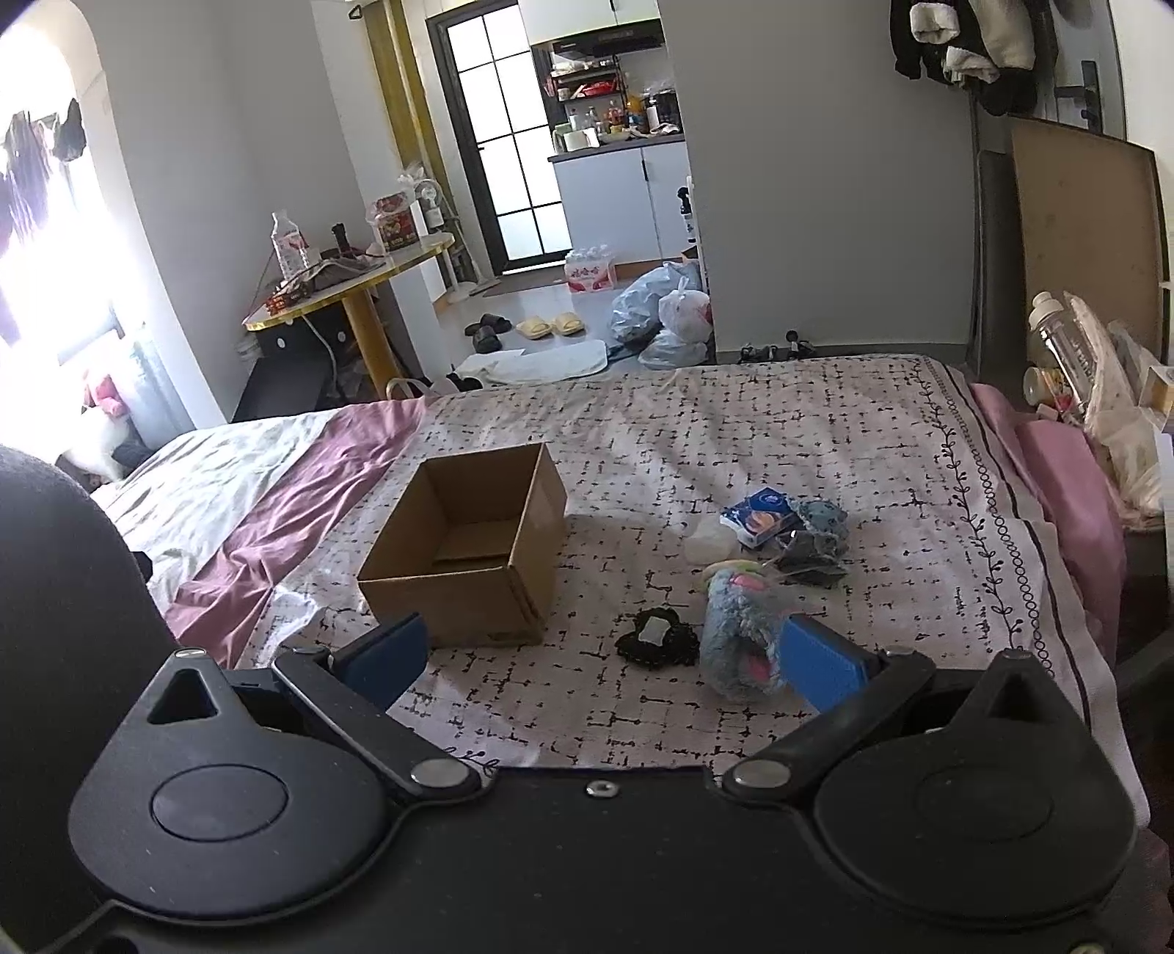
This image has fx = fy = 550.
Is the blue packet @ 764,514 lost if only the right half of the frame is kept?
=> No.
Along a one-metre shelf, which could you line up fewer of, end to end: the blue packet @ 764,514 or the cardboard box @ 467,551?
=> The cardboard box.
Which side of the blue packet @ 764,514 do I nudge, right or left, so it ends up farther from the middle of the image?
=> Left.
